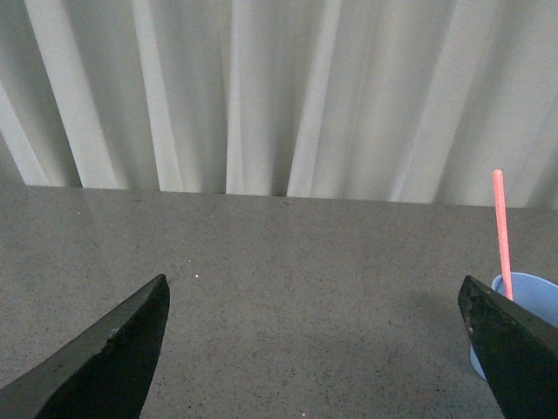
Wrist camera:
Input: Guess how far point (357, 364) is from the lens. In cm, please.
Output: Approximately 37.4 cm.
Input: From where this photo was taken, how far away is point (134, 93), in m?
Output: Approximately 0.600 m.
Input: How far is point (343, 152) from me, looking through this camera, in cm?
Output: Approximately 63.0 cm.
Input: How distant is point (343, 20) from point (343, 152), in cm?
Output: Approximately 21.4 cm.
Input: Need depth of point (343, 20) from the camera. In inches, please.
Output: Approximately 19.7 in.
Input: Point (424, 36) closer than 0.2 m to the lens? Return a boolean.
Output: False
